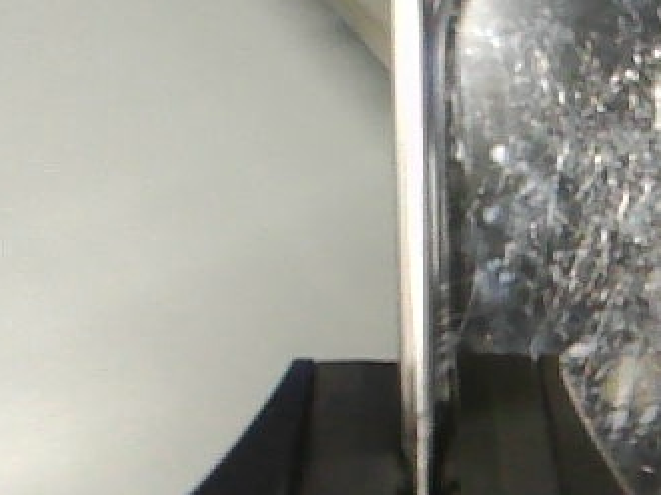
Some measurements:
Question: Could you estimate how far the point at (297,287) is from the camera?
Answer: 1.34 metres.

Question: Depth reading at the point at (151,315)?
Answer: 1.34 metres.

Question: Compute the depth of the point at (127,109) in camera coordinates.
Answer: 1.44 metres.

